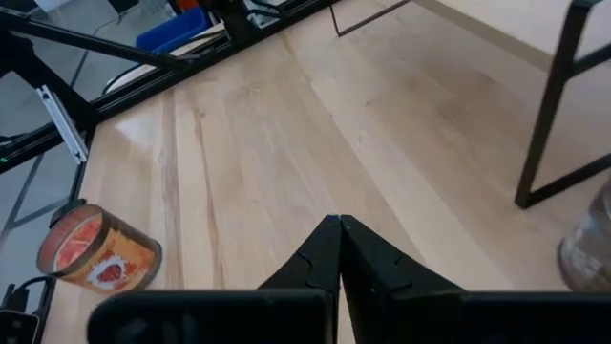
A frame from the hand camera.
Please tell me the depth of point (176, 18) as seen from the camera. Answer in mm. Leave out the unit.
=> 2106
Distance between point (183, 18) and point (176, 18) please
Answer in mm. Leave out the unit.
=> 67
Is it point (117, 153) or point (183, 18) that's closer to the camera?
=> point (117, 153)
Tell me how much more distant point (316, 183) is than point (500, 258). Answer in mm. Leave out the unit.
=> 109
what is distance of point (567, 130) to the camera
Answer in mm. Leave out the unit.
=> 302
